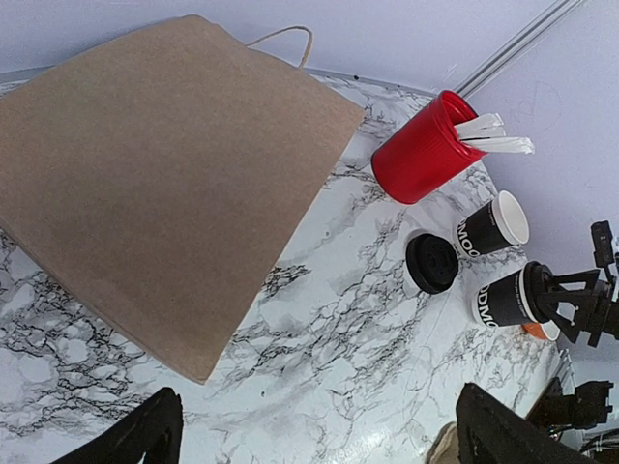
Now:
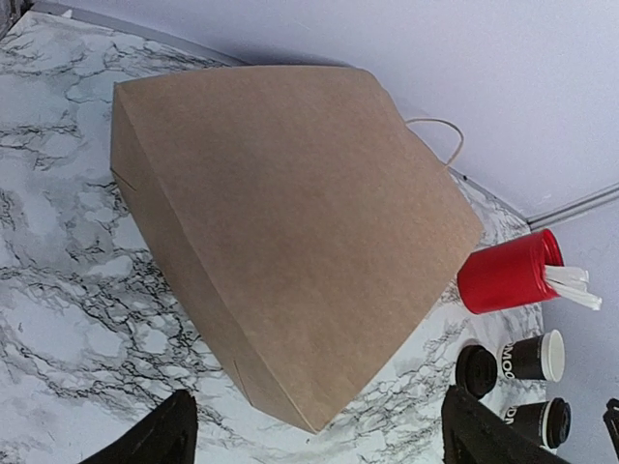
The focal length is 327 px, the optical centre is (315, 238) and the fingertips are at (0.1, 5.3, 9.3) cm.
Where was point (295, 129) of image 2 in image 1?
[111, 98]
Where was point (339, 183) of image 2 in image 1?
[168, 126]
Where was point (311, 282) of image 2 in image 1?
[154, 231]
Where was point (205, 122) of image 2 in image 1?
[23, 133]
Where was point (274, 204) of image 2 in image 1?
[99, 174]
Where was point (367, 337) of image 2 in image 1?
[229, 265]
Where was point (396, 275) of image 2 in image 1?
[251, 190]
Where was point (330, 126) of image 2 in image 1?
[150, 80]
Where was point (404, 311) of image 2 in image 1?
[272, 223]
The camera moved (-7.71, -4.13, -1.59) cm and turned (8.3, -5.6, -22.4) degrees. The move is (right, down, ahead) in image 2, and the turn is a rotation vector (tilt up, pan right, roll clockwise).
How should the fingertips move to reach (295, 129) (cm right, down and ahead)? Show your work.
Match in image 1: (111, 98)
Lens distortion: too large to triangulate
Depth: about 25.8 cm
Right of the camera: about -1.7 cm
Down from the camera: about -9.0 cm
From the fingertips = (right, down, depth) - fingertips = (-1.7, -9.0, 25.8) - (0.1, 5.3, 9.3) = (-1.8, -14.3, 16.5) cm
Between the fingers? no
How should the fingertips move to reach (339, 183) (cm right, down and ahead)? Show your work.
Match in image 1: (168, 126)
Lens distortion: too large to triangulate
Depth: about 26.2 cm
Right of the camera = (x - centre x) * depth / focal length = (339 - 315) * 26.2 / 327 = 1.9 cm
Down from the camera = (y - centre y) * depth / focal length = (183 - 238) * 26.2 / 327 = -4.4 cm
From the fingertips = (right, down, depth) - fingertips = (1.9, -4.4, 26.2) - (0.1, 5.3, 9.3) = (1.8, -9.7, 16.9) cm
Between the fingers? no
